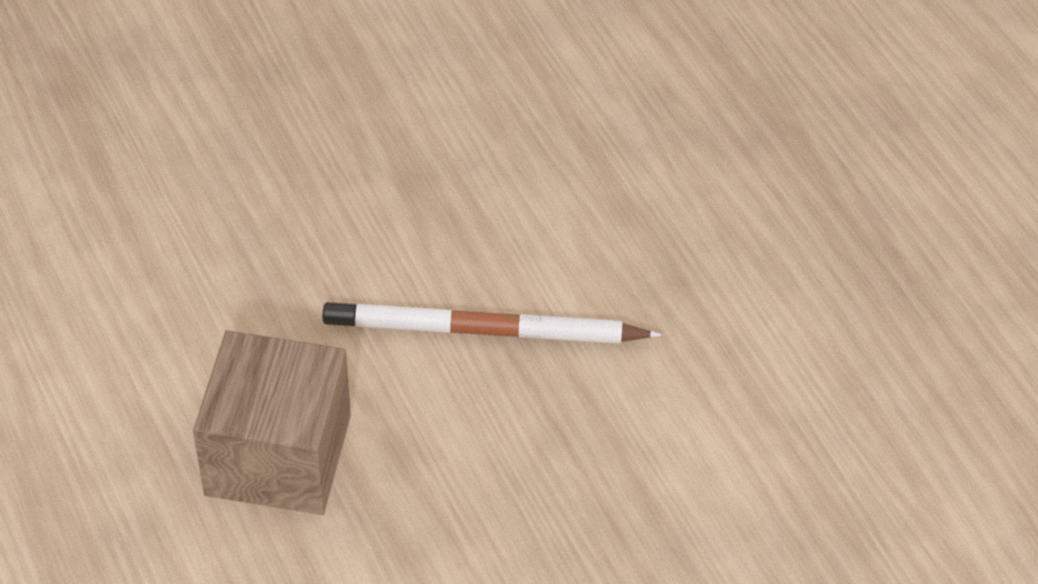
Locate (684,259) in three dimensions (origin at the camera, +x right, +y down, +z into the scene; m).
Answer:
(0.073, -0.015, 1.005)

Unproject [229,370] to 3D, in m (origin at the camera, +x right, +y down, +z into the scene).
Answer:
(-0.115, 0.031, 0.903)

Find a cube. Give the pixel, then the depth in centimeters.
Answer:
[273,422], 88.8 centimeters

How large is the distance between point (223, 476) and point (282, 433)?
4.1 cm

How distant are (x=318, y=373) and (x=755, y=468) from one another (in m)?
0.185

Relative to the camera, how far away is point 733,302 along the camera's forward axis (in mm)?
990

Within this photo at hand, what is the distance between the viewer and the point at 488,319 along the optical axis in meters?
0.970

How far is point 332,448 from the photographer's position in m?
0.916

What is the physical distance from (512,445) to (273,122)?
0.209 m

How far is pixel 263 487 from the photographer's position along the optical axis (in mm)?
910

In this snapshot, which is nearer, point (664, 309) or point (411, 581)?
point (411, 581)

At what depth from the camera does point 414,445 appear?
0.942 metres

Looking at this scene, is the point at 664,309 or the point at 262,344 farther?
the point at 664,309

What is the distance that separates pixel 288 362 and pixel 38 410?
0.119 meters

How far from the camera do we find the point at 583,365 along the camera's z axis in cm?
96.9

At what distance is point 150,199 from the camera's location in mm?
1020

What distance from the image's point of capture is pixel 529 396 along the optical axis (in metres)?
0.958
